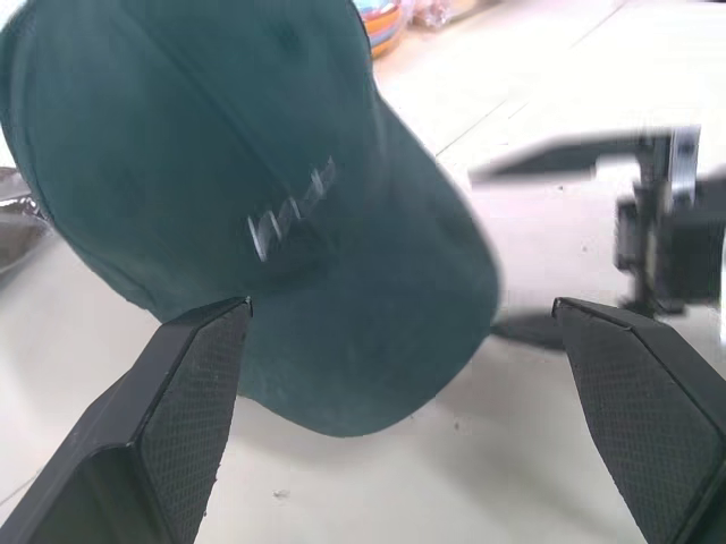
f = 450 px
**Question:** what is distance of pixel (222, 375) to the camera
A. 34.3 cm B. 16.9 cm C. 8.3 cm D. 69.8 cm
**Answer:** C

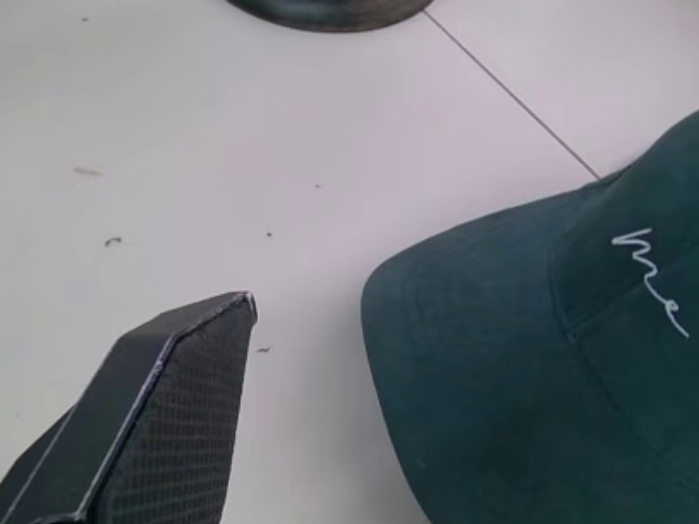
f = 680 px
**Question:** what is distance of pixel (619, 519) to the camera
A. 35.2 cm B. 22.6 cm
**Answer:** B

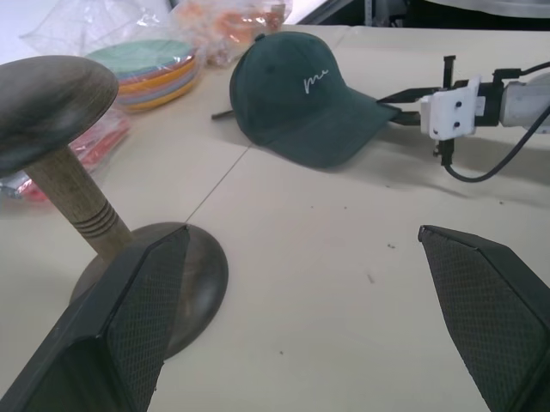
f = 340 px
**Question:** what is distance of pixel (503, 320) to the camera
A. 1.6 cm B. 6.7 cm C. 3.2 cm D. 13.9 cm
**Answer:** B

